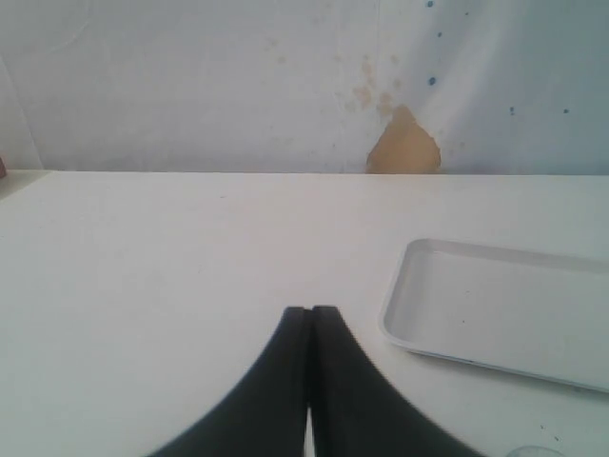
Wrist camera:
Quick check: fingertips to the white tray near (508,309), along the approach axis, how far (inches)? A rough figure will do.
Roughly 10 in ahead of the tips.
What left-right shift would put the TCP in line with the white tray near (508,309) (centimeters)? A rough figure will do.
18 cm right.
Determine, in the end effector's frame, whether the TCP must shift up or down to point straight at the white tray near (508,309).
It's down in the gripper's frame.
